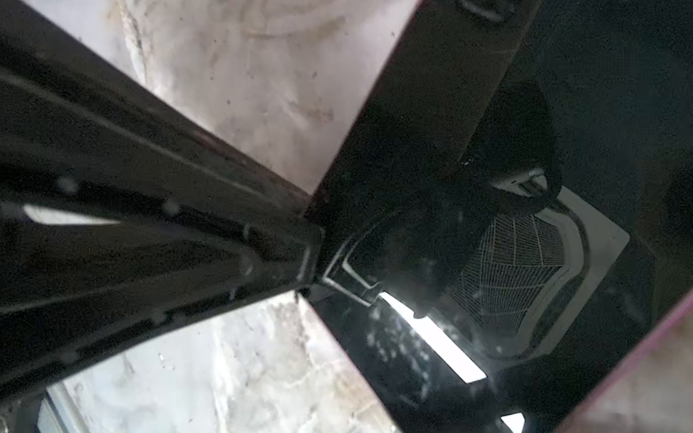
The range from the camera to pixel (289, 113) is 0.138 meters.
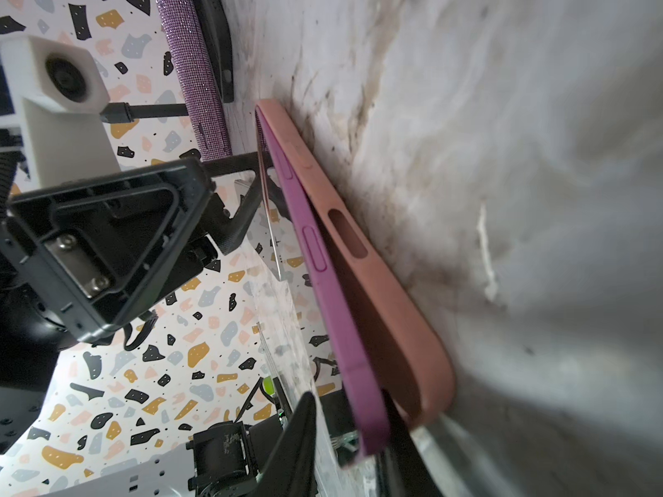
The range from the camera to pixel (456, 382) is 0.070 meters.
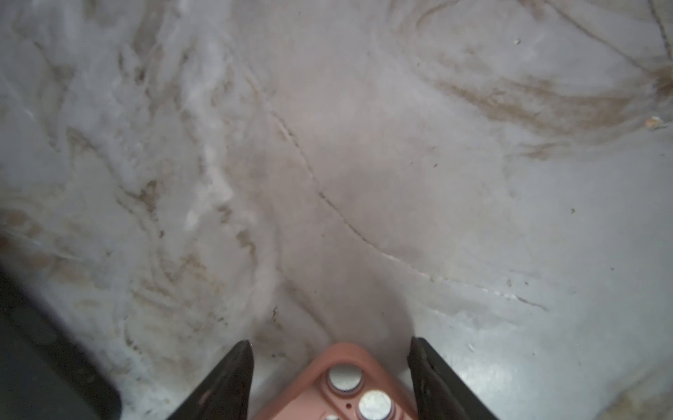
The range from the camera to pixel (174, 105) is 0.098 meters.
